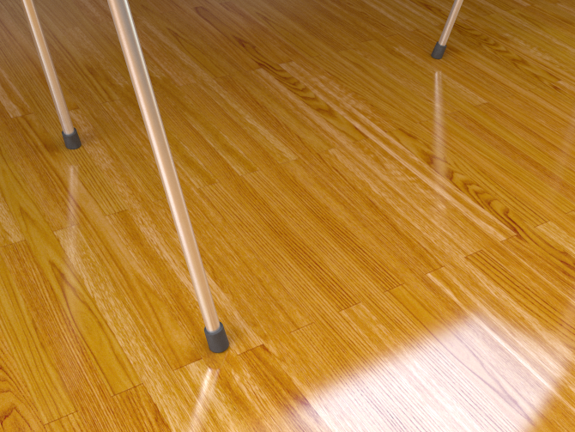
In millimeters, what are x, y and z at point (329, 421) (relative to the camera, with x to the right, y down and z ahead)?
(33, 163, 610)

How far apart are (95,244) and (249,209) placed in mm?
163

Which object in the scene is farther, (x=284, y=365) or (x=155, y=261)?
(x=155, y=261)

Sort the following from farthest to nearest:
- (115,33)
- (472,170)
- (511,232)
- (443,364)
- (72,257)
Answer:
1. (115,33)
2. (472,170)
3. (511,232)
4. (72,257)
5. (443,364)

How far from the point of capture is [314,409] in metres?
0.62

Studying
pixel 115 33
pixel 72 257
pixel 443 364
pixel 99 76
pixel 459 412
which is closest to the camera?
pixel 459 412

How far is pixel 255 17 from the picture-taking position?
123cm

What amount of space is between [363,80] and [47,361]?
2.02 feet

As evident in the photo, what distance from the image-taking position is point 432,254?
2.55ft

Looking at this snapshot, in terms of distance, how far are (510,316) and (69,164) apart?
508mm

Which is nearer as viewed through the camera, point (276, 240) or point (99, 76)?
point (276, 240)

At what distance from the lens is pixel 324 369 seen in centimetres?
65

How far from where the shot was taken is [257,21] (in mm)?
1221

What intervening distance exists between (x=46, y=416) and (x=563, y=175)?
2.09 feet

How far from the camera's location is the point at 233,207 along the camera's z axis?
32.6 inches

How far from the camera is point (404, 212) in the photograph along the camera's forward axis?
834 millimetres

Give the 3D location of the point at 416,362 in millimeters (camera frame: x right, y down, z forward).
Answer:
(113, 128, 662)

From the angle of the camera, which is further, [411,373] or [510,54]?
[510,54]

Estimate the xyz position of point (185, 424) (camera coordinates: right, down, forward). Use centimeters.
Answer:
(-8, 16, 60)

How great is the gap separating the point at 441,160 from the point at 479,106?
0.53 ft

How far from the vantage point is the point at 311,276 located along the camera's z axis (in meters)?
0.74

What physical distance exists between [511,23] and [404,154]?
49 centimetres

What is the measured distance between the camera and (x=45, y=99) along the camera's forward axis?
0.99m
